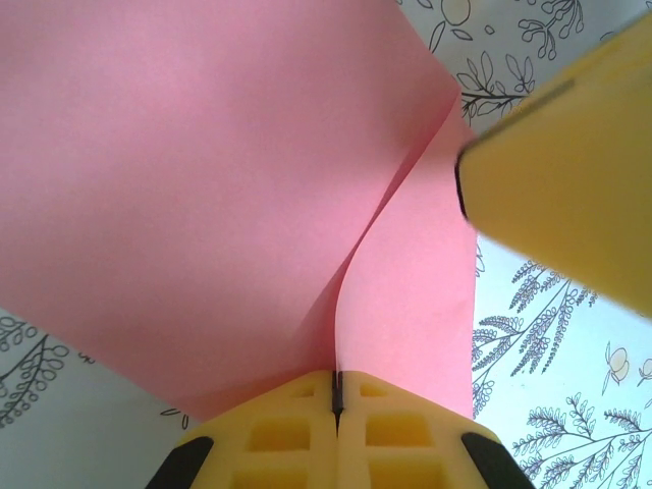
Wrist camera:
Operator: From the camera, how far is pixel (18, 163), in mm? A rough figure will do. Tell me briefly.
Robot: The camera's distance to pixel (18, 163) comes out to 64 millimetres.
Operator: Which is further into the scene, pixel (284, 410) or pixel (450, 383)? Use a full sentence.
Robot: Of the two, pixel (284, 410) and pixel (450, 383), the farther is pixel (450, 383).
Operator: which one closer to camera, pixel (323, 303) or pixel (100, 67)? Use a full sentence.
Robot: Between pixel (323, 303) and pixel (100, 67), the lens is nearest to pixel (100, 67).
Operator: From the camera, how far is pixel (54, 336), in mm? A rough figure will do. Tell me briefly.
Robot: Pixel (54, 336) lies at roughly 71 millimetres from the camera.
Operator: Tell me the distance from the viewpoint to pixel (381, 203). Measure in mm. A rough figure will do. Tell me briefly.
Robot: Pixel (381, 203) has a depth from the camera of 93 millimetres.
